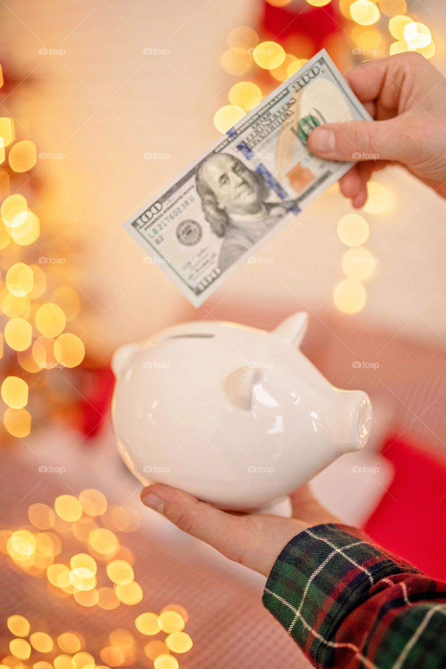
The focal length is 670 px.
Comparing how far the surface at (53, 210) and the 100 dollar bill near (246, 182) are from the camera, the farther is the surface at (53, 210).
The distance from the camera to the surface at (357, 90) is 0.446 metres.
From the lens, the surface at (36, 572) is about 0.451 metres away.
In this image, the depth of the surface at (68, 500) is roughly 0.500 metres.
The vector from the 100 dollar bill near (246, 182) to the surface at (36, 572) has a length of 0.296 metres.
